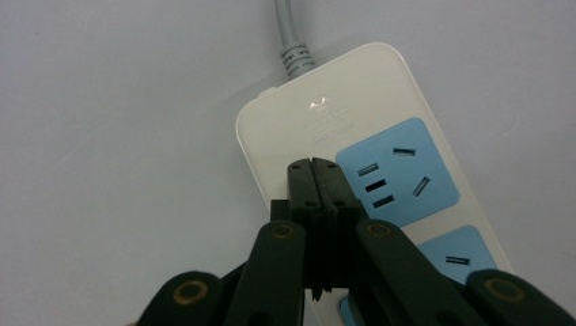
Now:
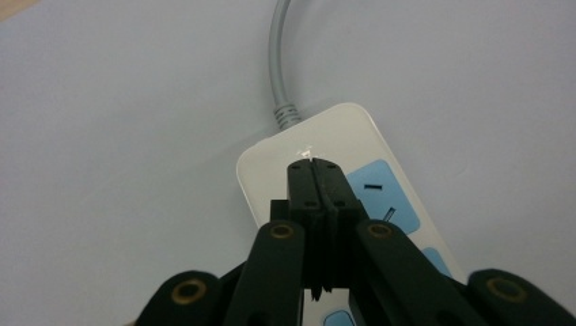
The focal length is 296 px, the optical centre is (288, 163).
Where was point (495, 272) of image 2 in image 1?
on the gripper
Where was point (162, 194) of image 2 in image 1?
[153, 153]
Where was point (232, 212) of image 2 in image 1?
[234, 174]
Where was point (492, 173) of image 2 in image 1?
[546, 131]
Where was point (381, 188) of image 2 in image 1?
[413, 152]
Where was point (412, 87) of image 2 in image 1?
[455, 21]
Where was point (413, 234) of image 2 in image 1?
[449, 209]
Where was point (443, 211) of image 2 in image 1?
[480, 176]
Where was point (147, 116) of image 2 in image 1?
[129, 59]
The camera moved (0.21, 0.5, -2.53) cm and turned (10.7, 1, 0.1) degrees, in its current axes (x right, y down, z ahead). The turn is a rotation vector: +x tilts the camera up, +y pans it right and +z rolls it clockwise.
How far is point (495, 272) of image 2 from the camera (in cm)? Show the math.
In image 1: it moves with the camera, so can't triangulate
Depth by eye ≈ 6.0 cm
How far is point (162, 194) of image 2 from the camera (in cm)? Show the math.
In image 1: (153, 153)
Lens distortion: small
Without the rotation = (153, 153) rotated by (-10.7, -1, -0.1) degrees = (145, 209)
Shift in x = 145 − 162 = -17 px
Pixels from centre = 145 − 288 = -143 px
Depth = (focal length × move right − pixels from centre × move ahead) / shift = (296 × 0.21 − (-143) × (-2.53)) / (-17) = (62.16 − 361.79) / (-17) = -299.63 / (-17) = 17.6 cm
